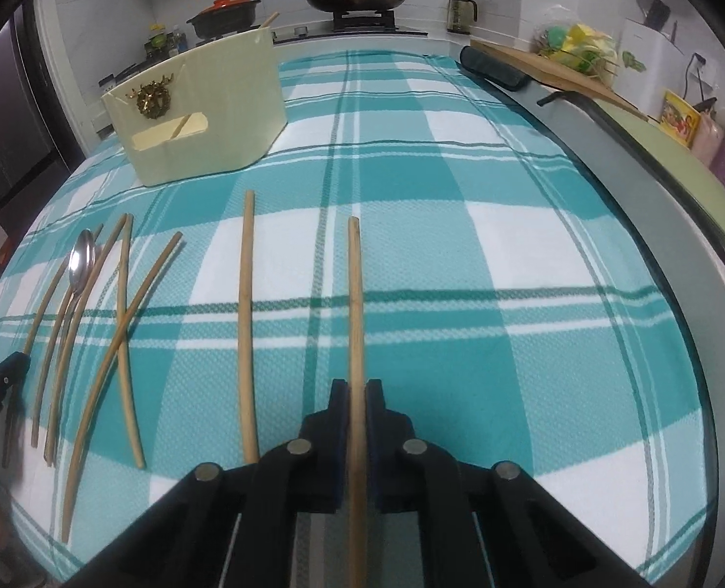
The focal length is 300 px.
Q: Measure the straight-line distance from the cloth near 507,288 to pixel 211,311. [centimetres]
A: 16.5 centimeters.
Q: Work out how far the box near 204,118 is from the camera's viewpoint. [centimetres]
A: 19.9 centimeters.
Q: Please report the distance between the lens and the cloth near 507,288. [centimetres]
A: 15.2 centimeters.
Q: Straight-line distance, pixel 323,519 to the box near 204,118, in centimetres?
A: 28.9 centimeters.
